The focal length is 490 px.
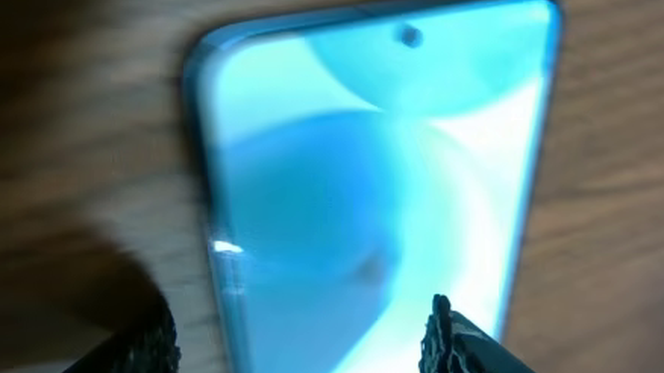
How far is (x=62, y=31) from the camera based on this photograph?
0.216ft

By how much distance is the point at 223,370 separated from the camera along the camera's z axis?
0.364ft

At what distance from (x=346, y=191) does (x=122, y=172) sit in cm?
4.2

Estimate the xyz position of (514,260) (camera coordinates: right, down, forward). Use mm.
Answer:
(53, 21, 148)

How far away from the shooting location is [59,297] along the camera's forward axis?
84 mm

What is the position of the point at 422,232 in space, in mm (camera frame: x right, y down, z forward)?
(20, 10, 113)

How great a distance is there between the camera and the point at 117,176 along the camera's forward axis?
0.079 m

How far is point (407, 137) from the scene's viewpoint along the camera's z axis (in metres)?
0.099

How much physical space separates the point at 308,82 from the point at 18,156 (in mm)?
47

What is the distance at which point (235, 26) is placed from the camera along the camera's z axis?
0.253 ft

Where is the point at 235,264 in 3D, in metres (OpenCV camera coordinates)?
(-0.018, 0.015, 0.094)

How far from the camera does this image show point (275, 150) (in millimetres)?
87

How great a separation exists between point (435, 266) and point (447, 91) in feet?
0.144

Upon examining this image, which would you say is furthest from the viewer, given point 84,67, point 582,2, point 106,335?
point 582,2

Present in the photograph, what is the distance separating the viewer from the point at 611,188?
157mm

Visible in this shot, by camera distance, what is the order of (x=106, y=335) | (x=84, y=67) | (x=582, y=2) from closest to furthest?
(x=84, y=67) < (x=106, y=335) < (x=582, y=2)

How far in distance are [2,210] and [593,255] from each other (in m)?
0.171

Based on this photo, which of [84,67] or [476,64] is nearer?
[84,67]

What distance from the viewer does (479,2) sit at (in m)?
0.095

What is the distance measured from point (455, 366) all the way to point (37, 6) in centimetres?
8.4

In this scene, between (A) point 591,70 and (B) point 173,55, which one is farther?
(A) point 591,70

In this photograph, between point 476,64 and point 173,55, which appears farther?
point 476,64
